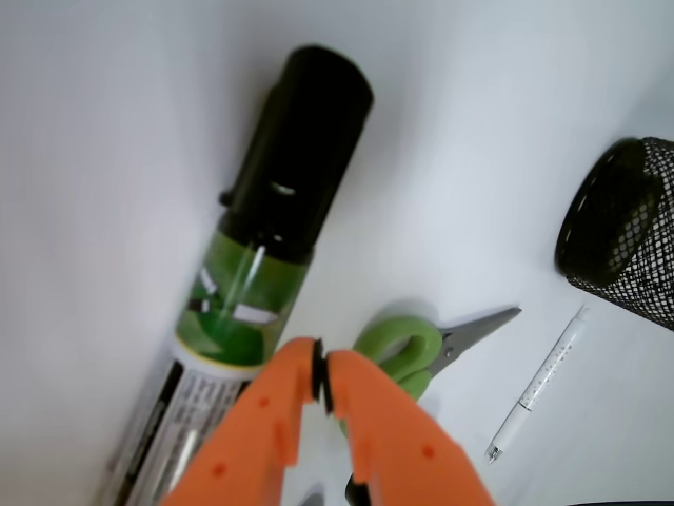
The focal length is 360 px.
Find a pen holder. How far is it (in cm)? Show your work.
Location: (621, 226)
Endpoints: (613, 144), (613, 303)
Apparent size = 303 - 144 = 159 px
True size ~ 8.1 cm
Depth = focal length * true size / apparent size = 360 * 8.1 / 159 = 18.3 cm
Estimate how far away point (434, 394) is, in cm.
17.5
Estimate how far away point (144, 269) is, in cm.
6.7
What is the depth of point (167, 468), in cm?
7.0
